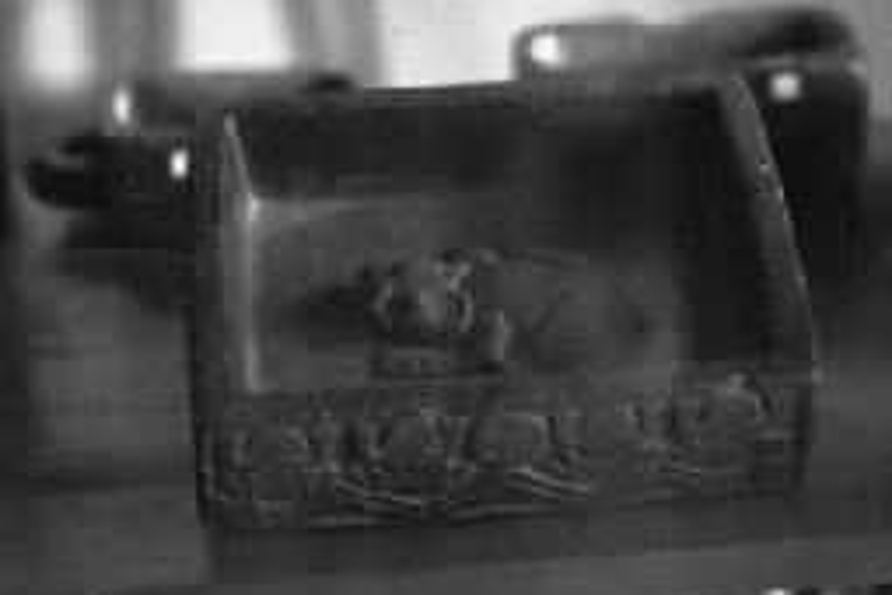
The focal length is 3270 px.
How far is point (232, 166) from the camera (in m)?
1.425
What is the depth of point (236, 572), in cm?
140.4
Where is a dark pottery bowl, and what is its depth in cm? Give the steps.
Location: (767, 64)
Edge pixels: (529, 29), (865, 127)
Span in pixels = √((865 - 529)² + (127 - 29)²) = 350 px
Actual span ≈ 16.0 cm
Distance = focal length · actual span / span in pixels = 3270 · 16.0 / 350 = 149.5 cm
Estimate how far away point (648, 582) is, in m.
1.413
